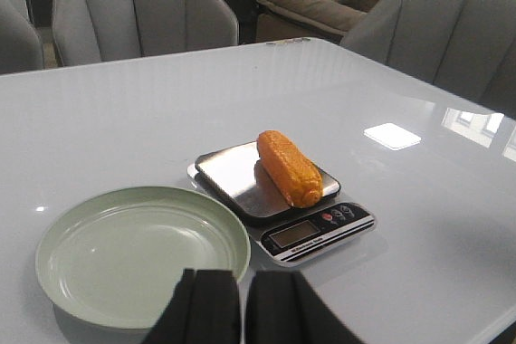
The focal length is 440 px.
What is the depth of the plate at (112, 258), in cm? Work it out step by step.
Real span ≈ 19.3 cm
Edges: (51, 299), (225, 207)
Apparent span = √((225 − 51)² + (299 − 207)²) = 197 px
Distance from the camera = focal length × real span ÷ apparent span = 440 × 19.3 ÷ 197 = 43.1 cm
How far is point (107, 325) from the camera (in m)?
0.346
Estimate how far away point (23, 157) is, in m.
0.585
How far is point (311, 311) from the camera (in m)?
0.091
